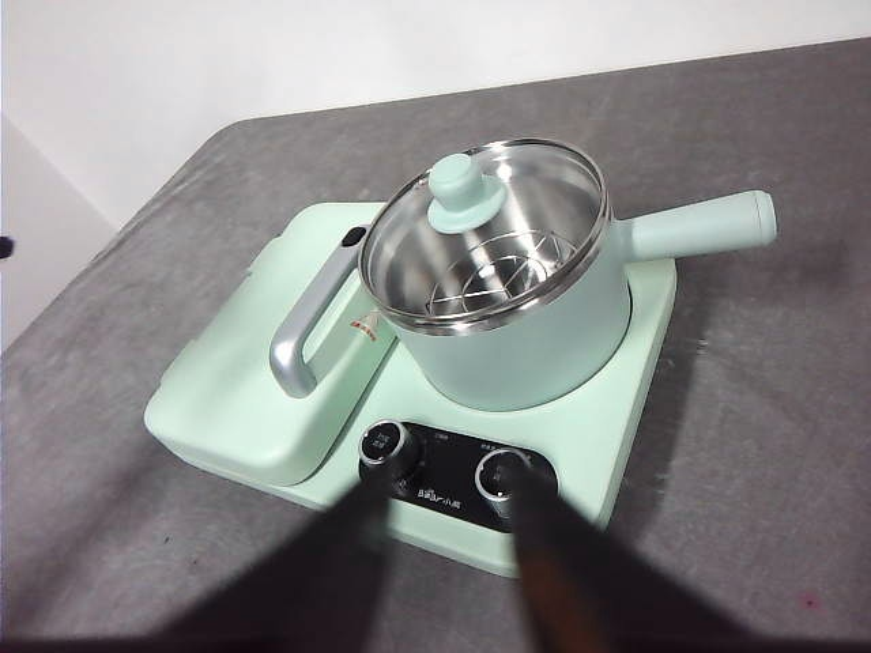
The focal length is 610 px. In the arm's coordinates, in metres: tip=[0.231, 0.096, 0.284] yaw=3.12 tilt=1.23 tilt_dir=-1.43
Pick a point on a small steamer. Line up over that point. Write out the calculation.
Small steamer: at (520, 310)
Where the gripper would land: below the picture
Error right in the picture: about -0.009 m
Error up in the picture: about 0.171 m
Picture right, in the arm's axes = (cos(yaw), sin(yaw)) = (cos(3.12), sin(3.12)) = (-1.000, 0.022)
Picture up, in the arm's axes = (-sin(yaw), cos(yaw)) = (-0.022, -1.000)
Move = error right * picture right + error up * picture up = -0.009 * (-1.000, 0.022) + 0.171 * (-0.022, -1.000) = (0.005, -0.171) m
Target = tip + move = (0.231, 0.096) + (0.005, -0.171) = (0.236, -0.075) m
Length of the move = sqrt(0.005^2 + (-0.171)^2) = 0.171 m
Lined up before the move (within 0.02 m)? 0.171 >= 0.02, so no
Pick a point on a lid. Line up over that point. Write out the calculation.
Lid: at (463, 236)
Where the gripper would land: below the picture
Error right in the picture: about -0.035 m
Error up in the picture: about 0.241 m
Picture right, in the arm's axes = (cos(yaw), sin(yaw)) = (cos(3.12), sin(3.12)) = (-1.000, 0.022)
Picture up, in the arm's axes = (-sin(yaw), cos(yaw)) = (-0.022, -1.000)
Move = error right * picture right + error up * picture up = -0.035 * (-1.000, 0.022) + 0.241 * (-0.022, -1.000) = (0.030, -0.242) m
Target = tip + move = (0.231, 0.096) + (0.030, -0.242) = (0.261, -0.146) m
Length of the move = sqrt(0.030^2 + (-0.242)^2) = 0.244 m
Lined up before the move (within 0.02 m)? 0.244 >= 0.02, so no
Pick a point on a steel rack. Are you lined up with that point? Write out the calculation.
Steel rack: at (486, 279)
Where the gripper would land: below the picture
Error right in the picture: about -0.029 m
Error up in the picture: about 0.217 m
Picture right, in the arm's axes = (cos(yaw), sin(yaw)) = (cos(3.12), sin(3.12)) = (-1.000, 0.022)
Picture up, in the arm's axes = (-sin(yaw), cos(yaw)) = (-0.022, -1.000)
Move = error right * picture right + error up * picture up = -0.029 * (-1.000, 0.022) + 0.217 * (-0.022, -1.000) = (0.024, -0.218) m
Target = tip + move = (0.231, 0.096) + (0.024, -0.218) = (0.255, -0.122) m
Length of the move = sqrt(0.024^2 + (-0.218)^2) = 0.219 m
Lined up (within 0.02 m)? 0.219 >= 0.02, so no
